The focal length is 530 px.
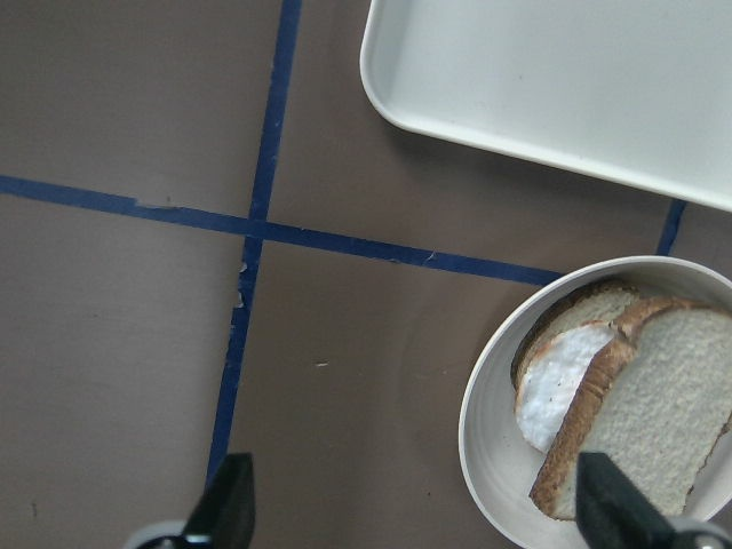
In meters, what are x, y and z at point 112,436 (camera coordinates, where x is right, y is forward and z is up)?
(-0.150, 0.310, -0.094)

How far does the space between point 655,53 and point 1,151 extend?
0.348m

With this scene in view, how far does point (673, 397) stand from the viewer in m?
0.296

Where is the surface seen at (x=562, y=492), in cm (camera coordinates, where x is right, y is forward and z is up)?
(10.6, 29.0, -11.8)

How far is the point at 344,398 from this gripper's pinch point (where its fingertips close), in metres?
0.163

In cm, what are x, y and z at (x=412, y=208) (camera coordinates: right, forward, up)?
(2.4, 29.6, 3.8)

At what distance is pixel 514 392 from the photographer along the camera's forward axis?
329mm

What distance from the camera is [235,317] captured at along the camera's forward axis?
0.300 meters

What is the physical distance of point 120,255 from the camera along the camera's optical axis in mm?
285

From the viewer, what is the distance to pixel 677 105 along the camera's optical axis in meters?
0.297

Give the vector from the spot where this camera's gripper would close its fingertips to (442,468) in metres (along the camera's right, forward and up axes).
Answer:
(0.034, 0.180, -0.066)

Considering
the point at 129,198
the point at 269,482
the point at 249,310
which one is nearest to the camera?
the point at 129,198

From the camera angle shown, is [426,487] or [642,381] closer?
[642,381]

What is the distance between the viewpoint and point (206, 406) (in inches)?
12.28

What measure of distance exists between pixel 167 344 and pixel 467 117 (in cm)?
20.9

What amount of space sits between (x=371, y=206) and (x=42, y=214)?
172 millimetres

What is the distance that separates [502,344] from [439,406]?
0.056 meters

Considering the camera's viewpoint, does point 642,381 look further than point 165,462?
No

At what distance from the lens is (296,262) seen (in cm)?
29.7

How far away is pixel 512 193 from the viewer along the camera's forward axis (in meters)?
0.301

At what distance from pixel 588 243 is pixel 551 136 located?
67 mm

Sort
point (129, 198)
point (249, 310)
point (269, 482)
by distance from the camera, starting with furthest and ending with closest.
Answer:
point (269, 482) > point (249, 310) > point (129, 198)

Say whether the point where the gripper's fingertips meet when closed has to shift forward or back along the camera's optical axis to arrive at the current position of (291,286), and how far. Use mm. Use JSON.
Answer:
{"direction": "forward", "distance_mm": 139}

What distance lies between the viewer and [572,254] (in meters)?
0.314

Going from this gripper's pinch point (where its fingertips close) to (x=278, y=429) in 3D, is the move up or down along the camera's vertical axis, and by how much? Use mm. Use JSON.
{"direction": "down", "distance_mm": 35}

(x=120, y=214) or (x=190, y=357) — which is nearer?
(x=120, y=214)

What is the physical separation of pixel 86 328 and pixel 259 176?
0.128 metres
